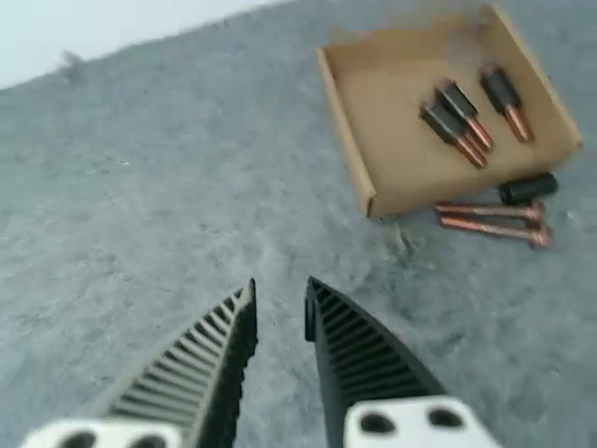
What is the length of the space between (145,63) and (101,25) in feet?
0.246

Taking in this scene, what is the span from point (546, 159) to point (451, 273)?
0.112 m

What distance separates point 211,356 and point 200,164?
28.4cm

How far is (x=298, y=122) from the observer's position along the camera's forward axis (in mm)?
360

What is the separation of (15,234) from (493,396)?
1.278 ft

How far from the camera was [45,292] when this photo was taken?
33.8 cm

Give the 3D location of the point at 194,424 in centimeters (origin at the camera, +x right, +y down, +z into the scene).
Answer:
(-1.8, 3.5, 7.6)

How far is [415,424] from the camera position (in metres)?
0.071

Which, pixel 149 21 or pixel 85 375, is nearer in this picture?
pixel 85 375

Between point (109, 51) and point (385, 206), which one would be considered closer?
point (385, 206)

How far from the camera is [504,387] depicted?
0.873ft

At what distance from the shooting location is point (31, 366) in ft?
1.046

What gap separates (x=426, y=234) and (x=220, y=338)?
9.46 inches

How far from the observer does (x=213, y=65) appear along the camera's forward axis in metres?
0.392

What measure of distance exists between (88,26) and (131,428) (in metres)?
0.466

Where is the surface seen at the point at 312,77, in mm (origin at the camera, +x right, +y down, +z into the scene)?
(14, -134, 376)

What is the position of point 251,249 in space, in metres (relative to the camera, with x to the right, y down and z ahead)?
(-0.035, 0.017, 0.324)

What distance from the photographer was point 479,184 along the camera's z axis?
314 millimetres

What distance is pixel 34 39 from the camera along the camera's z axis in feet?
1.415

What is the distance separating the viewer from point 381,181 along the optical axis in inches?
13.57
